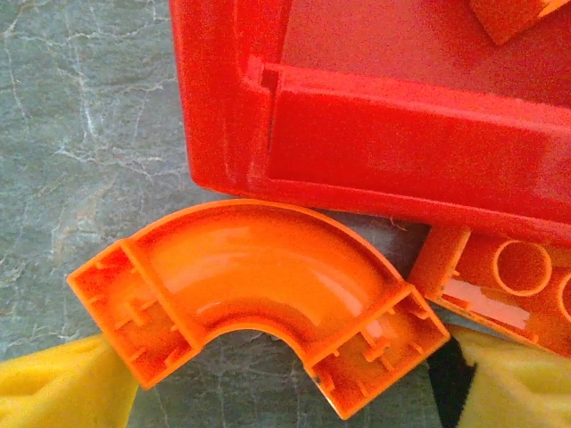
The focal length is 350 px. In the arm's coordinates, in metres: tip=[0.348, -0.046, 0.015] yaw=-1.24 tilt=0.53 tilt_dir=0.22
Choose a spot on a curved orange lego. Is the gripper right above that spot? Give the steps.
Curved orange lego: at (215, 269)
Spot straight below the gripper: (285, 344)
Gap right in the image ≈ -0.017 m
Gap up in the image ≈ 0.022 m
Image right, in the arm's axes = (cos(yaw), sin(yaw)) = (cos(-1.24), sin(-1.24)) = (0.325, -0.946)
Image up, in the arm's axes = (-sin(yaw), cos(yaw)) = (0.946, 0.325)
Move = gap right * image right + gap up * image up = -0.017 * (0.325, -0.946) + 0.022 * (0.946, 0.325) = (0.015, 0.023) m
Goal = tip + move = (0.348, -0.046) + (0.015, 0.023) = (0.363, -0.023) m
Distance to move = sqrt(0.015^2 + 0.023^2) = 0.027 m
Lined up (within 0.02 m)? 0.027 >= 0.02, so no
